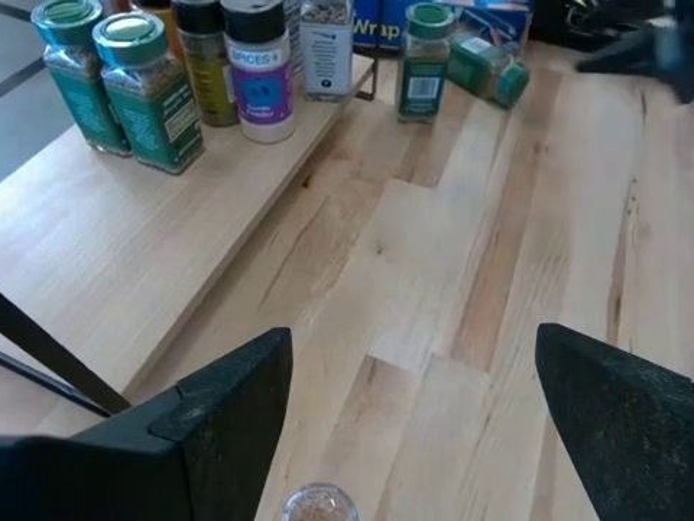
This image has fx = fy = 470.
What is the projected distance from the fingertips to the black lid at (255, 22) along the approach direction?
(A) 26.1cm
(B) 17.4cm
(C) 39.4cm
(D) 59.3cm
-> A
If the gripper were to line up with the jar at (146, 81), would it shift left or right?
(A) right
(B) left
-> B
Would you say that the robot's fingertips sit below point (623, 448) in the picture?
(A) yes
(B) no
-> B
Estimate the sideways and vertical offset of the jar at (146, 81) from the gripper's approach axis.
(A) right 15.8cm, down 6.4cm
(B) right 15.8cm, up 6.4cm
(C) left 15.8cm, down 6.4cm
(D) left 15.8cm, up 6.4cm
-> D
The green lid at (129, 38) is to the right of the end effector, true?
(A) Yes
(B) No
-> B
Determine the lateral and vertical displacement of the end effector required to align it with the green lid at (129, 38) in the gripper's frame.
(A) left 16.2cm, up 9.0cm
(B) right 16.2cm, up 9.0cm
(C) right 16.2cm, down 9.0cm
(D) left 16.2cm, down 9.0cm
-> A
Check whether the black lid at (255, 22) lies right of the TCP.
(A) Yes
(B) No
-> B
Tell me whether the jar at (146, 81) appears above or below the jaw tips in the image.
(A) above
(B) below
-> A
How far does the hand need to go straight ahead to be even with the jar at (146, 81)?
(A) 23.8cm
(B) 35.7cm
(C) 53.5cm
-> A
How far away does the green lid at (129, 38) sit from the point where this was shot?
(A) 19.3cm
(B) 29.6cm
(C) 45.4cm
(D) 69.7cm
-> B
